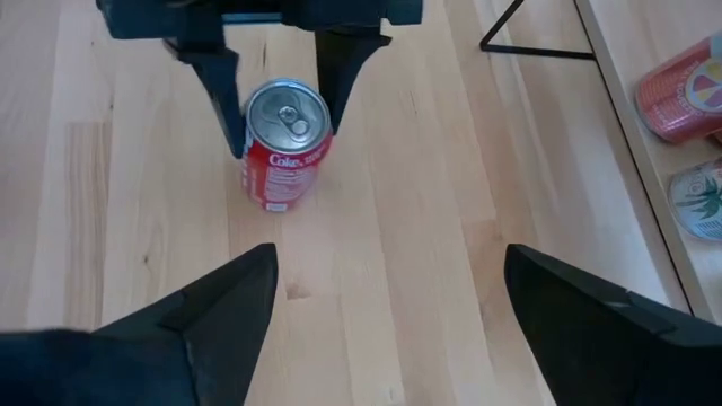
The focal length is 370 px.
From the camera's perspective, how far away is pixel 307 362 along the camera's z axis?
310mm

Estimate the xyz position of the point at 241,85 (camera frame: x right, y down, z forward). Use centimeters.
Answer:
(-12.0, -12.0, 37.1)

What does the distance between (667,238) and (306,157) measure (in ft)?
0.919

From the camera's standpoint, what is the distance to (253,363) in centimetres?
8.8

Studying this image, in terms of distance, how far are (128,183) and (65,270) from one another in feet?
0.266

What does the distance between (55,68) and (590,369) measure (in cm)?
43.6

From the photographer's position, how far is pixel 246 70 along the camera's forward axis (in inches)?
14.86

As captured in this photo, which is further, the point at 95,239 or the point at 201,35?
the point at 95,239

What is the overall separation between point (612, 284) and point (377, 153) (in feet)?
1.049

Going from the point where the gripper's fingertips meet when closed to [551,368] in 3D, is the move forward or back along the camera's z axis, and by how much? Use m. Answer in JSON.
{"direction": "back", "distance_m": 0.022}

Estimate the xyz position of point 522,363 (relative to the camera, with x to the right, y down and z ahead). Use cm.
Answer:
(16.1, 15.9, 36.3)

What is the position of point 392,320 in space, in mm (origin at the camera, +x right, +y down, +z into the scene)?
(29, 108, 340)

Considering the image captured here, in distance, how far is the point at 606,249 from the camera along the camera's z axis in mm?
436

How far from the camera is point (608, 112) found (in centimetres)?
51.2

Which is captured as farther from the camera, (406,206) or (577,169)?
(577,169)

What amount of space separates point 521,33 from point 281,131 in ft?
1.433

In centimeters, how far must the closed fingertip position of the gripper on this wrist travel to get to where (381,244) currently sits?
25.3

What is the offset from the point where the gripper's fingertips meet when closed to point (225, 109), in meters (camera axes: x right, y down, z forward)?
(-0.090, -0.074, 0.107)

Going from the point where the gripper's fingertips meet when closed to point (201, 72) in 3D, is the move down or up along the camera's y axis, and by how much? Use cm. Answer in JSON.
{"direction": "up", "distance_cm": 8.8}

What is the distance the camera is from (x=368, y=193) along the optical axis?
0.373 meters

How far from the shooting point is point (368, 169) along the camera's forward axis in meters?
0.381

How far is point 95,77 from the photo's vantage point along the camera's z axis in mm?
333

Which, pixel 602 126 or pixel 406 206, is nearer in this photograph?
pixel 406 206

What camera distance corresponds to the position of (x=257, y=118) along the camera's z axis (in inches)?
9.21

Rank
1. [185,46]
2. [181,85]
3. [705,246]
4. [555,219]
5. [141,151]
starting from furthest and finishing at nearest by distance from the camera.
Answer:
[555,219]
[181,85]
[141,151]
[705,246]
[185,46]

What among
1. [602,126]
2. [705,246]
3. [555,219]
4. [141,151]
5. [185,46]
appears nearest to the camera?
[185,46]

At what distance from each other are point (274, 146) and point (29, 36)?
0.285m
